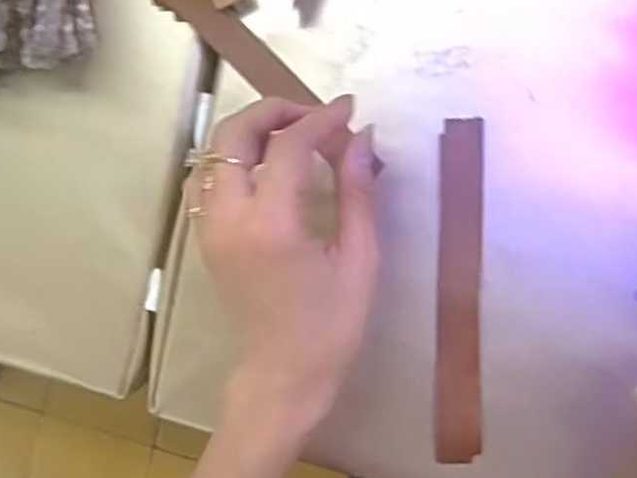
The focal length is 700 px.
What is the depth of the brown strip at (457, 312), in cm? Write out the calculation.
Opposite edges: (459, 118), (457, 464)
True size ~ 17.5 cm
Size in pixels = sqrt((459 - 457)**2 + (464 - 118)**2) = 346 px
Depth = focal length * true size / size in pixels = 700 * 17.5 / 346 = 35.4 cm
